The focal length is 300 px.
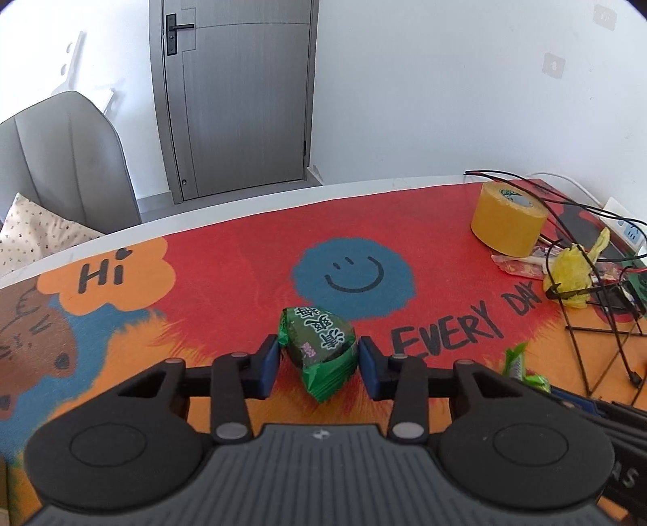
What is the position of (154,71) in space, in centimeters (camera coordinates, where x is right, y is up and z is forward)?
(-82.4, 99.4, 108.8)

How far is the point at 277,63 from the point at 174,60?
0.551 meters

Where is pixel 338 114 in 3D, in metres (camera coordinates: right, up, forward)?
(0.091, 0.762, 1.329)

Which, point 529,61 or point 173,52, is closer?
point 529,61

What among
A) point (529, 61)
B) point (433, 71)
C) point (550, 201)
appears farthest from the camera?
point (433, 71)

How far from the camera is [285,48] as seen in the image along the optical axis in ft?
4.216

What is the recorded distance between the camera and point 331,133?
1.458m

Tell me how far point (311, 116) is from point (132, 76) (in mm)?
1058

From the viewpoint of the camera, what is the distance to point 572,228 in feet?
1.092

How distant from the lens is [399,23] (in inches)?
29.28

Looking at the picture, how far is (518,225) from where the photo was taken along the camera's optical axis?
0.242m

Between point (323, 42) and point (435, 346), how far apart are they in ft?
5.330

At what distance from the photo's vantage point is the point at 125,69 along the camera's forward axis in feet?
3.299

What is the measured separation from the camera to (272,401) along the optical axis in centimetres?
15.5

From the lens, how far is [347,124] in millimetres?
1282

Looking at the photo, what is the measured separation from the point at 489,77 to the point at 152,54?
1453 millimetres

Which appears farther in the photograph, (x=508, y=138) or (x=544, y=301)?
(x=508, y=138)

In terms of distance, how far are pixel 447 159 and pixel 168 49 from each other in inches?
54.37

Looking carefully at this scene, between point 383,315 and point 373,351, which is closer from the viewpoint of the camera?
point 373,351

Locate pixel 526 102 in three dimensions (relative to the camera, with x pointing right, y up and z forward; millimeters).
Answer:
(473, 385, 486)

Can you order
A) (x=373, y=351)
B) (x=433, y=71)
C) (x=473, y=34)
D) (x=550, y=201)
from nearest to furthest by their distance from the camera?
(x=373, y=351) < (x=550, y=201) < (x=473, y=34) < (x=433, y=71)

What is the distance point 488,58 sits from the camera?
1.724ft

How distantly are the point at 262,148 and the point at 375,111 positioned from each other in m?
0.814
